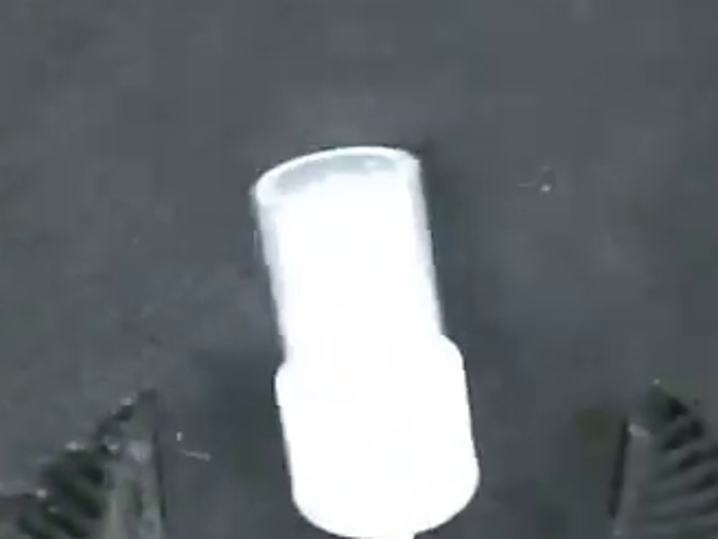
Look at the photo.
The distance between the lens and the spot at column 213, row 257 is thirteen centimetres.
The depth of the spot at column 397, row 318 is thirteen centimetres.
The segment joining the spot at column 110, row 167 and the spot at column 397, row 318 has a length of four centimetres.
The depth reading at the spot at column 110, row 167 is twelve centimetres.
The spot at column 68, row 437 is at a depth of fourteen centimetres.
